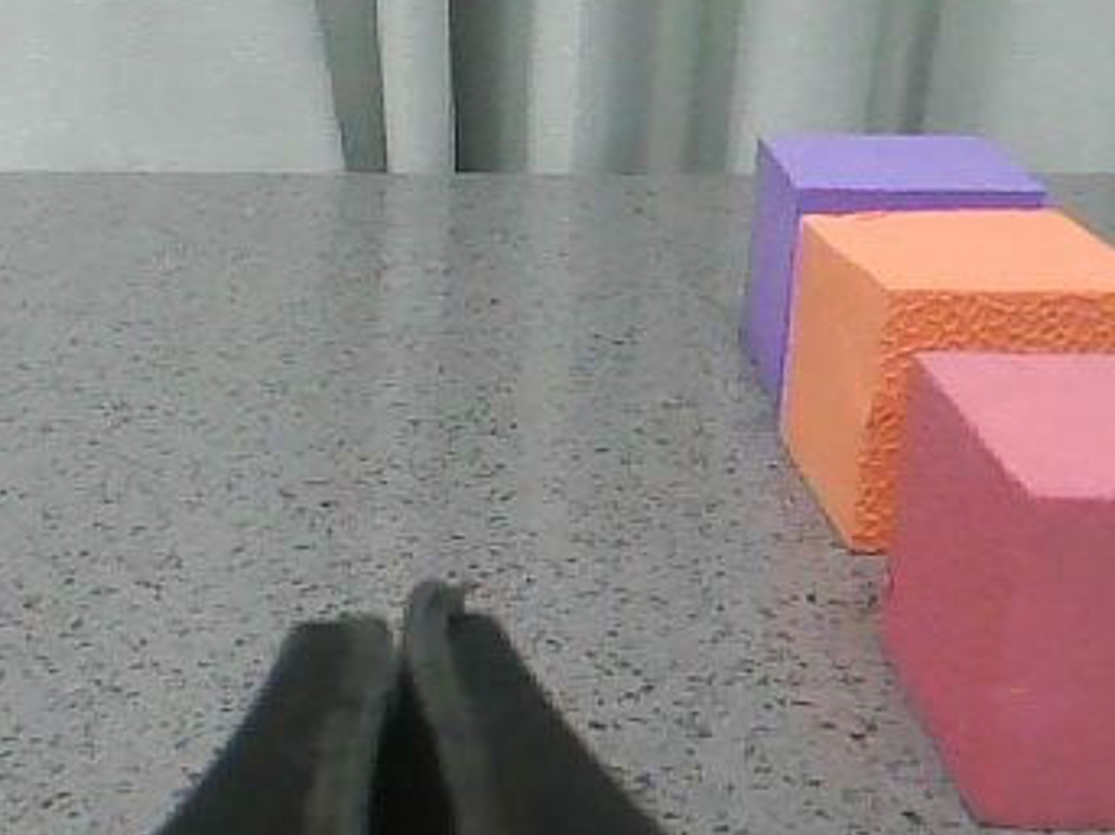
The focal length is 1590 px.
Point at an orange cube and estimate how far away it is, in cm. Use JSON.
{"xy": [895, 287], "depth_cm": 32.5}
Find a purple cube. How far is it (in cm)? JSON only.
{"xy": [811, 173], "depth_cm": 41.3}
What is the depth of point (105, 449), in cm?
39.4
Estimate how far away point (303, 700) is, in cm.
10.4
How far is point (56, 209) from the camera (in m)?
0.599
